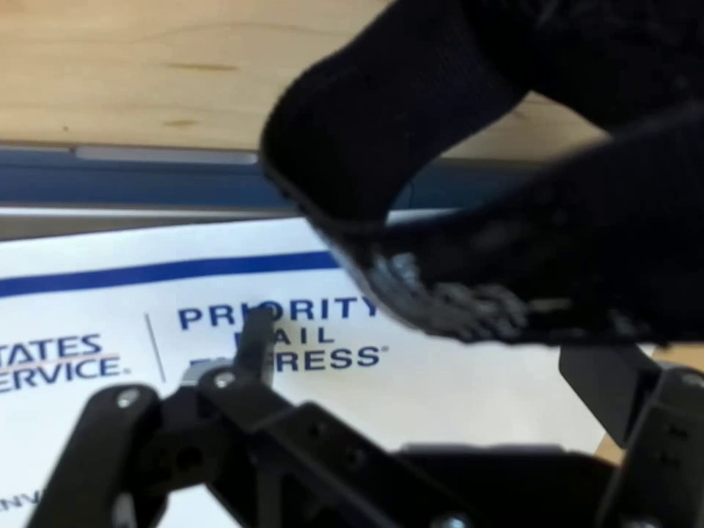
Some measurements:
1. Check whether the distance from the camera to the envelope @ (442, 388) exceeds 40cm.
no
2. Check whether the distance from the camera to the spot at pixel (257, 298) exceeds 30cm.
no
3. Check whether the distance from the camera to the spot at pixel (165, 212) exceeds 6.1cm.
yes
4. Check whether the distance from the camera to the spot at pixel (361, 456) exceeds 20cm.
no
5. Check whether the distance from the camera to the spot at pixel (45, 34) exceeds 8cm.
yes
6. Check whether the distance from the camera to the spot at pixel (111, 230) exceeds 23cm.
no
